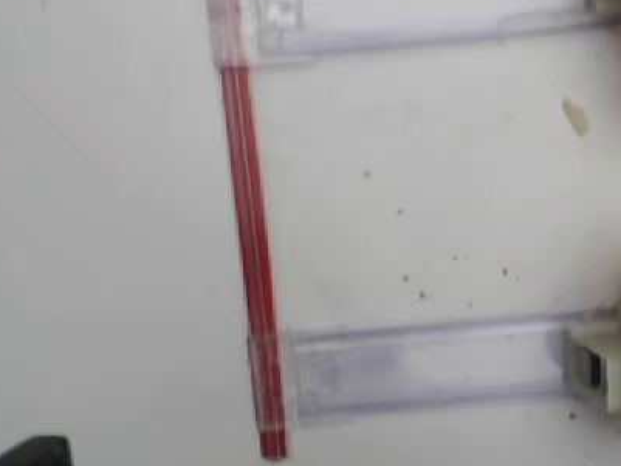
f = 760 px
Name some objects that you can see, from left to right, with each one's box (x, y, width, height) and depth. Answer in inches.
red plastic strip: [221, 67, 67, 394], 10.9 in
clear plastic strip: [286, 314, 296, 110], 11.7 in

